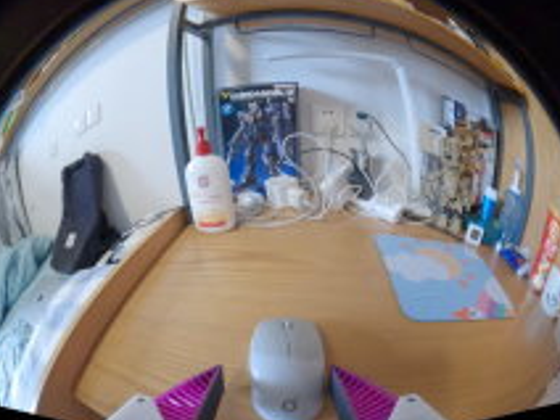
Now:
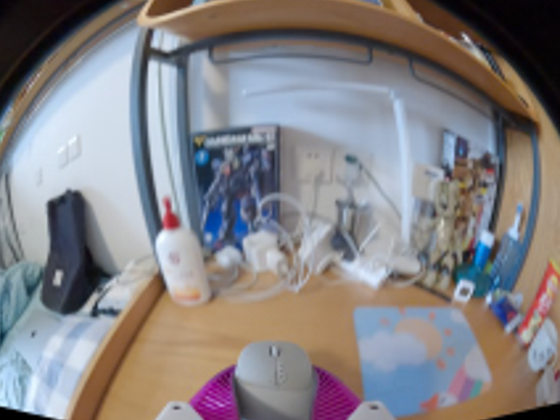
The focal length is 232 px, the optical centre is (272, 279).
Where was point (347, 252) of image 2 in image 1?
[364, 188]
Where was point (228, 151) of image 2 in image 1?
[252, 104]
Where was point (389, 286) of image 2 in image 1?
[405, 223]
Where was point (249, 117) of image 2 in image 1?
[270, 77]
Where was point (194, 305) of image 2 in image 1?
[218, 231]
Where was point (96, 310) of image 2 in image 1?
[110, 262]
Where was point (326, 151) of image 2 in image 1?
[339, 109]
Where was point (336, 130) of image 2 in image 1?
[348, 92]
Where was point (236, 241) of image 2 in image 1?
[257, 185]
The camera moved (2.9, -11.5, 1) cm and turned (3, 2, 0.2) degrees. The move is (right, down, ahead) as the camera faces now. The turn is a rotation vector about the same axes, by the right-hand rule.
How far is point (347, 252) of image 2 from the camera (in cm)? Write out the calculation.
Match in image 1: (364, 188)
Lens distortion: too large to triangulate
Depth ≈ 42.3 cm
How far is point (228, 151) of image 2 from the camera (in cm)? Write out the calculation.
Match in image 1: (252, 104)
Lens distortion: too large to triangulate
Depth ≈ 42.1 cm
